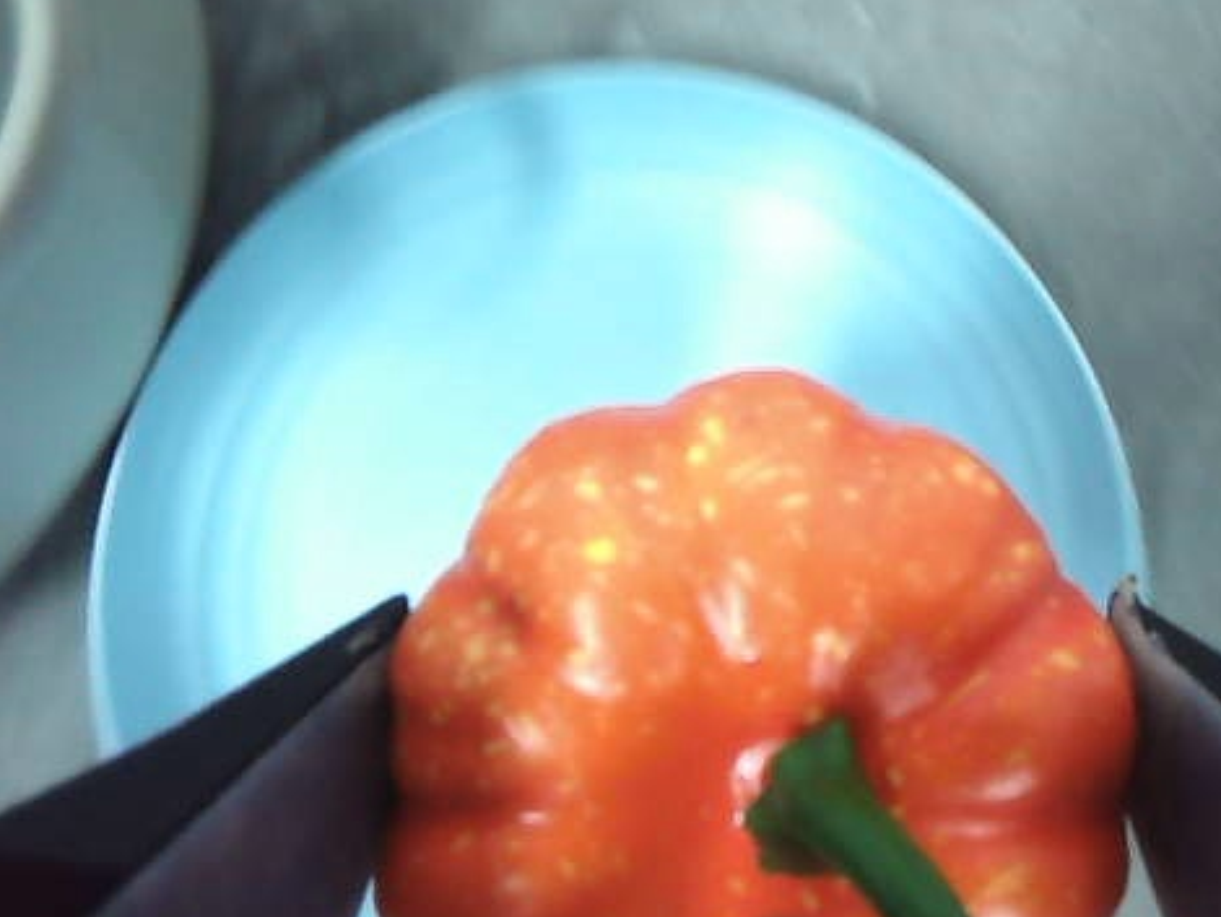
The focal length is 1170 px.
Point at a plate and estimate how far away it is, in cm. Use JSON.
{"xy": [552, 242], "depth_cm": 25.9}
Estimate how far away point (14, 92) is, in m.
0.142
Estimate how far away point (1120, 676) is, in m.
0.116
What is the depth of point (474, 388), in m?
0.257
